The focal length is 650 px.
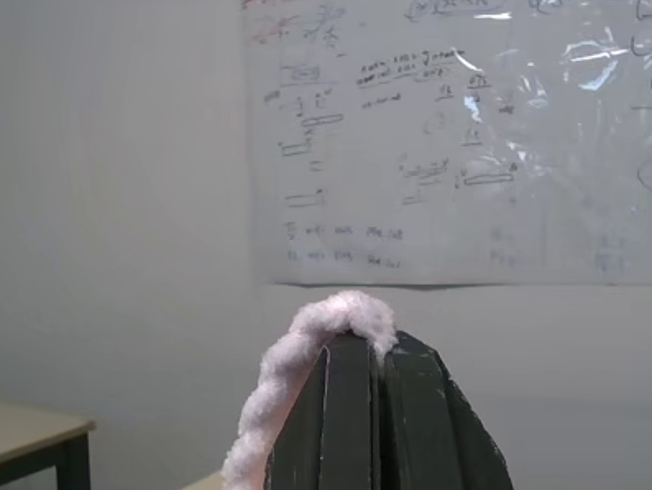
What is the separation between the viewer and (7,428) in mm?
1256

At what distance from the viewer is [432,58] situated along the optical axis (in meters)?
1.283

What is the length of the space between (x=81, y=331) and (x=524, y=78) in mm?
1267

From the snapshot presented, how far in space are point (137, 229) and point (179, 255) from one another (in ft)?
0.480

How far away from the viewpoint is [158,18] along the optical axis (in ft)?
5.110

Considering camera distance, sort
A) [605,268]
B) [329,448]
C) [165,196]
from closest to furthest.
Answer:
[329,448]
[605,268]
[165,196]

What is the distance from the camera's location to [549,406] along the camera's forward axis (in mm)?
1200

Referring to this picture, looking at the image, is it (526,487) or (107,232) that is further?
(107,232)

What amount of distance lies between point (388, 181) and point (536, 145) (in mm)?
289

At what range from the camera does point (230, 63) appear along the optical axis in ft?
4.848

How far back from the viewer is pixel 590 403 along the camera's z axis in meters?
1.169

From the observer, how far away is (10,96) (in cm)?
178.7

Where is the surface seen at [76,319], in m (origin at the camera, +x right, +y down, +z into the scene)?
(-0.682, 0.204, 1.728)

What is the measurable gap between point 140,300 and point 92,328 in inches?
7.63

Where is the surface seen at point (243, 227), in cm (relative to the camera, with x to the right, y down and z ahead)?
(-18.8, -3.8, 147.8)

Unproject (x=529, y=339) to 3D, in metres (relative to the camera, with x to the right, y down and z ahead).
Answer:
(0.381, 0.178, 1.213)

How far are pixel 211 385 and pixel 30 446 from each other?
0.474 meters

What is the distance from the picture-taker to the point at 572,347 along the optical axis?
3.876 feet

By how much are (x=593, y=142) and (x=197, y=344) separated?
971mm

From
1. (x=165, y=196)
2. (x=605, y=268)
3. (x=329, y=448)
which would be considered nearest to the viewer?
(x=329, y=448)

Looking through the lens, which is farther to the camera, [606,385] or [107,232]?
[107,232]

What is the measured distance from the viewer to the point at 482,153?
1.247 meters

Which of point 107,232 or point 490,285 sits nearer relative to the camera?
point 490,285
